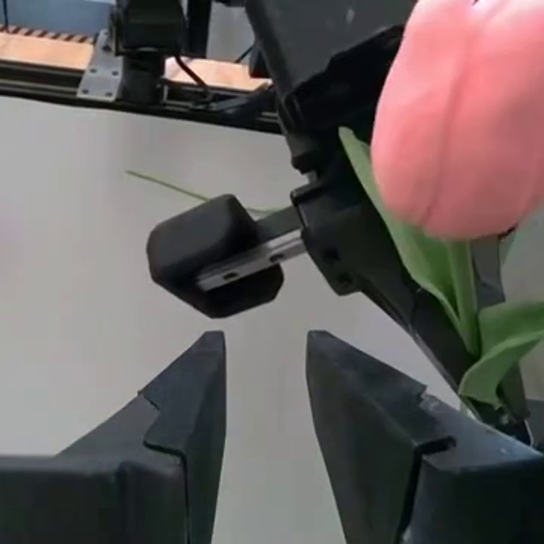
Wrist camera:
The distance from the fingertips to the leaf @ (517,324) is 3.3 in.
